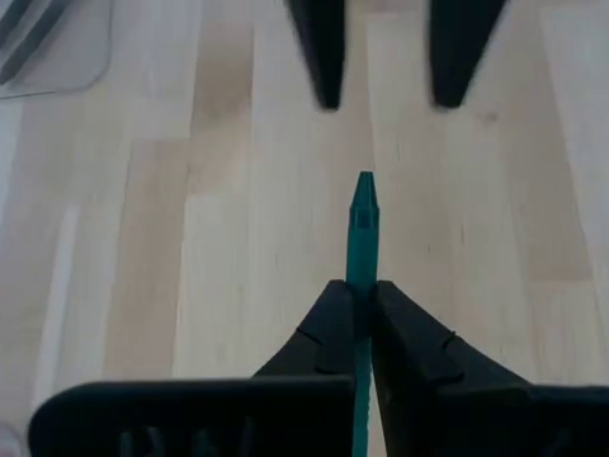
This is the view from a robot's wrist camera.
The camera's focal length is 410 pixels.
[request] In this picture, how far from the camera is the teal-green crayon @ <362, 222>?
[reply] about 10.8 centimetres
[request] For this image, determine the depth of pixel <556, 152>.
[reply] about 29.0 centimetres
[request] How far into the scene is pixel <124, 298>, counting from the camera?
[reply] about 29.4 centimetres
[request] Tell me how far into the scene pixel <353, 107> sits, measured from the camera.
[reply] about 31.9 centimetres
